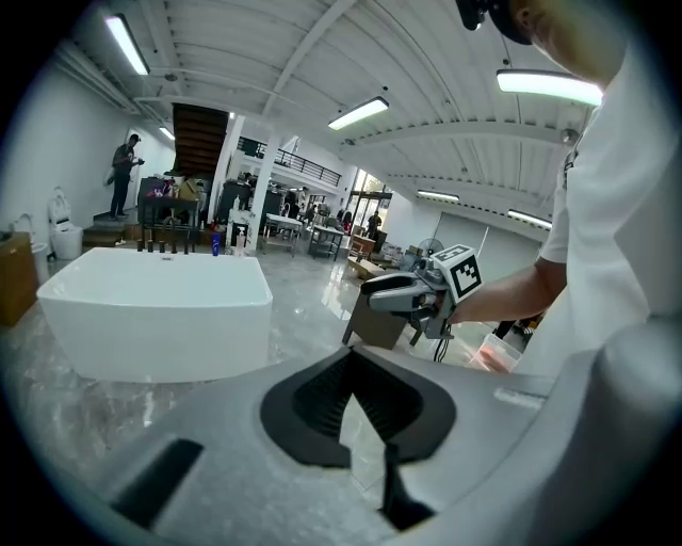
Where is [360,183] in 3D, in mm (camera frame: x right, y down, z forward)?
(522, -2997, 5228)

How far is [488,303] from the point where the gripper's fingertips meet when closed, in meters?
0.285

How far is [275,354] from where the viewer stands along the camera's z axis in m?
1.160

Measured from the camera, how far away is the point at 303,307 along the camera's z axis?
1.936 meters

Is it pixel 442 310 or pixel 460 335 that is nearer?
pixel 442 310

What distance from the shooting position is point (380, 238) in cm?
554.8

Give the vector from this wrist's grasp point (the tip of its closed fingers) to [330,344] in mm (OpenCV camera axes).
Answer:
(-153, 684, 1374)

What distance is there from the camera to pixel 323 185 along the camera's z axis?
17.239 ft

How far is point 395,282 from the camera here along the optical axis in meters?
0.292

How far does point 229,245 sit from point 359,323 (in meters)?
2.690

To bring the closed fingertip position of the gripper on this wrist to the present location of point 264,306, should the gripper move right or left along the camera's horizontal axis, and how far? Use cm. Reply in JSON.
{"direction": "left", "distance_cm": 45.6}

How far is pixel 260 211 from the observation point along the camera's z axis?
3.012 metres

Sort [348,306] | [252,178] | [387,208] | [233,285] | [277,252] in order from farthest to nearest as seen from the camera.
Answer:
1. [387,208]
2. [252,178]
3. [277,252]
4. [348,306]
5. [233,285]

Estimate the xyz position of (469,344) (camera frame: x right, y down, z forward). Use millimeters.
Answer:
(2015, 1232, 2106)

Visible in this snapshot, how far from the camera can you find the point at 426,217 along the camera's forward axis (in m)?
5.118

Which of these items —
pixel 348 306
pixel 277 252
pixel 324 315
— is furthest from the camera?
pixel 277 252

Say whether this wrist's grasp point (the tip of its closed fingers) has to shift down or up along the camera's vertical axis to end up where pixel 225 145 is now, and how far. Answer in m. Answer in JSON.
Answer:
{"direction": "up", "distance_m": 2.524}

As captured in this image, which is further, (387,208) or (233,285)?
(387,208)

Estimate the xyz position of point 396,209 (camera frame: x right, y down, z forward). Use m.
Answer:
(1.880, -2.211, 5.572)

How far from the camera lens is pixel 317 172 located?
531.8 centimetres

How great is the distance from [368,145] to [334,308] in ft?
10.388

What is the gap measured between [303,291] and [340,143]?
3.654 meters

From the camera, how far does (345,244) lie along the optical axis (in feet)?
17.550

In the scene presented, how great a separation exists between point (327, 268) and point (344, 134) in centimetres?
302.1

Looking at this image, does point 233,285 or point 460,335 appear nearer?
point 233,285

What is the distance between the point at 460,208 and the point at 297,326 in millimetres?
5835

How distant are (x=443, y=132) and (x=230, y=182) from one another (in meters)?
3.850
